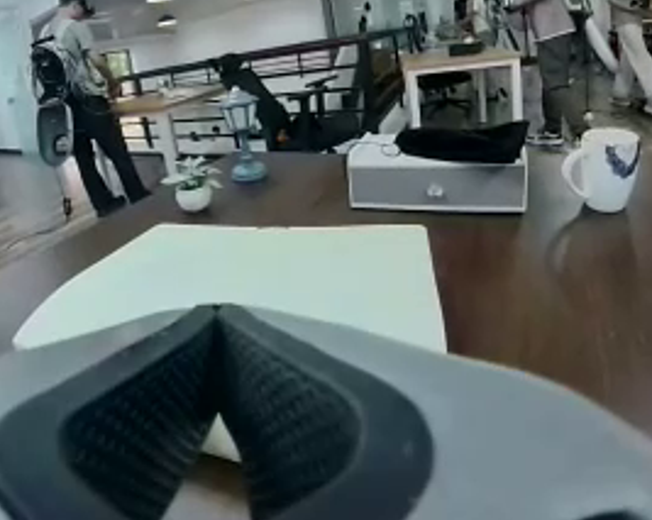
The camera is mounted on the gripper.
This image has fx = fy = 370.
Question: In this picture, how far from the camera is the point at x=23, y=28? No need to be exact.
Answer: 298 cm or so.

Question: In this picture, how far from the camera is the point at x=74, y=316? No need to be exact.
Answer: 28 cm or so.

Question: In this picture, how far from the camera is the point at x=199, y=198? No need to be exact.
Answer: 60 cm or so.

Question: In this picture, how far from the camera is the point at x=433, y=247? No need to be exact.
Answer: 47 cm or so.

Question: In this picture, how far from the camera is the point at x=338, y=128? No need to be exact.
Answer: 227 cm or so.

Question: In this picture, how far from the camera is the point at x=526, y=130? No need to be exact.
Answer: 49 cm or so.

